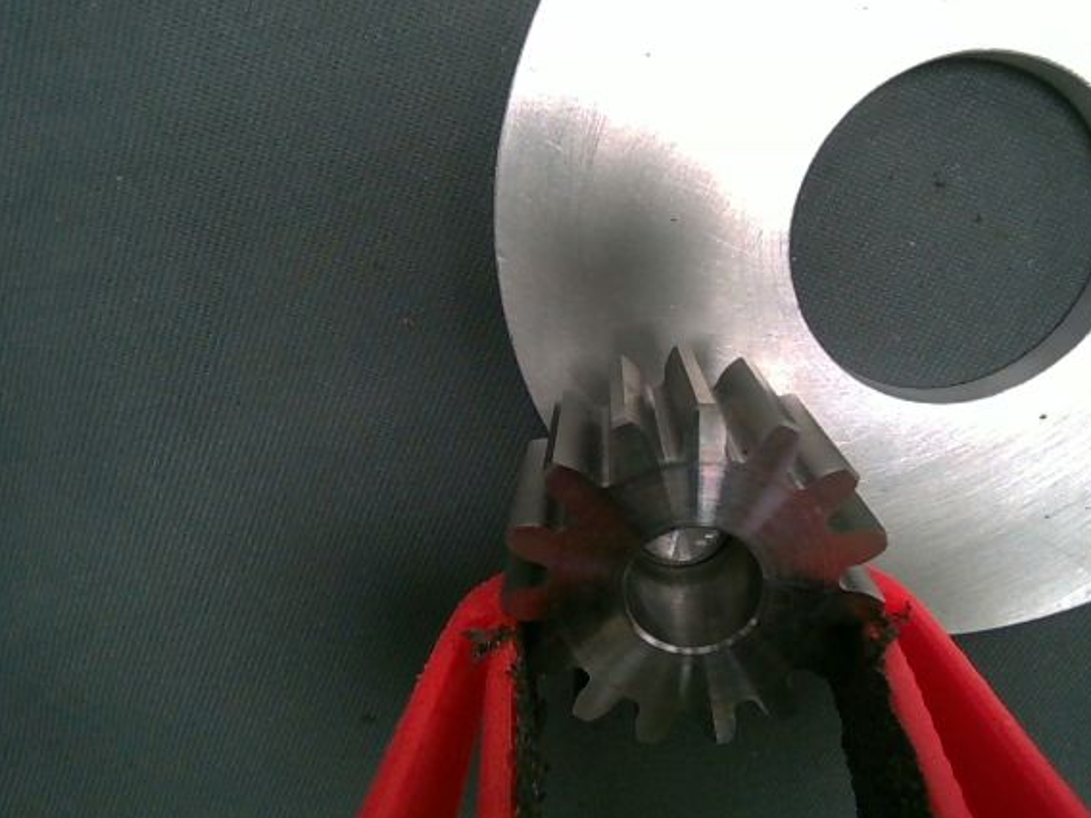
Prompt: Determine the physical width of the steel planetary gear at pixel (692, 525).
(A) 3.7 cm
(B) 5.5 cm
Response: A

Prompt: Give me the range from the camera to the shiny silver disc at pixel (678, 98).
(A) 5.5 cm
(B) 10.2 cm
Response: B

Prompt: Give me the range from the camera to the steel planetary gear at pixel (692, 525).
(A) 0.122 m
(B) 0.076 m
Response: B

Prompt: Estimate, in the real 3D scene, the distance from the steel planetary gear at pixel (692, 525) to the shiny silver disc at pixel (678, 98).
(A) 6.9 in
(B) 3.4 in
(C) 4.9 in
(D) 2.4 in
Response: D

